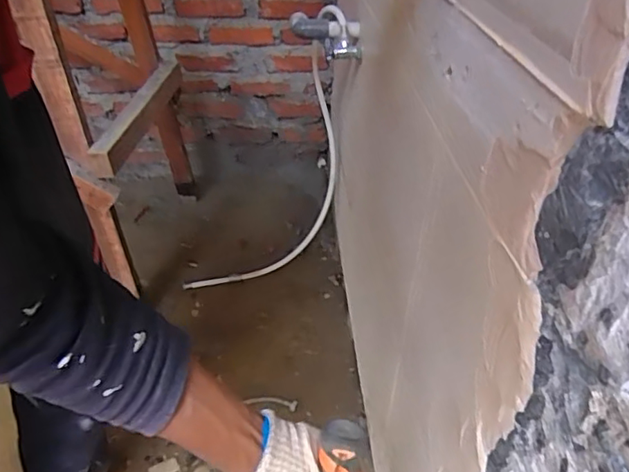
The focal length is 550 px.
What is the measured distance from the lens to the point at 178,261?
146.4 centimetres

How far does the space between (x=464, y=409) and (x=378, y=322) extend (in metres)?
0.421

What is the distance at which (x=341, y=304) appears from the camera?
1.363 metres

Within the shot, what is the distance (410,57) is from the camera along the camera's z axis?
0.684m

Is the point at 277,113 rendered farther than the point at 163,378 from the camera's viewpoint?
Yes

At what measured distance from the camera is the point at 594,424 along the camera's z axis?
320 mm

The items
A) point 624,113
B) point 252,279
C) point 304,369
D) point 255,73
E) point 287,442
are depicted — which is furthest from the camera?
point 255,73

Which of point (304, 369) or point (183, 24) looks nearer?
point (304, 369)

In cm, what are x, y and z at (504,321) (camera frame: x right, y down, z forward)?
(14.2, 6.4, 41.3)

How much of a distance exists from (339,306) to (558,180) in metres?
1.037

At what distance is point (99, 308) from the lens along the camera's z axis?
0.367m

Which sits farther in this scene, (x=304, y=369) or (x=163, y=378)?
(x=304, y=369)

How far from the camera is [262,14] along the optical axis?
1.517 m

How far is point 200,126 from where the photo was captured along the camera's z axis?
1686mm

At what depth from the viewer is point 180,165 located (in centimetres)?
156.8

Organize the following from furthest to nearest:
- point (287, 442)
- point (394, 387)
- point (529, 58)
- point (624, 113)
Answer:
1. point (394, 387)
2. point (287, 442)
3. point (529, 58)
4. point (624, 113)

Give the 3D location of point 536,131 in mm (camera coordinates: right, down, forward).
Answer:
(144, -68, 357)

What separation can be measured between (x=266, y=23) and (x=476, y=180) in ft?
4.031

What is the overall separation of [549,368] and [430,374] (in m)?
0.263

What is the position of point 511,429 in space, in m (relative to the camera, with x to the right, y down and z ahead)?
(0.150, 0.147, 0.418)

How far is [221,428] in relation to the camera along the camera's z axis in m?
0.418

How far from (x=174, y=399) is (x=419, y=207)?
1.232 feet

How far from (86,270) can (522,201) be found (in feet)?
0.994
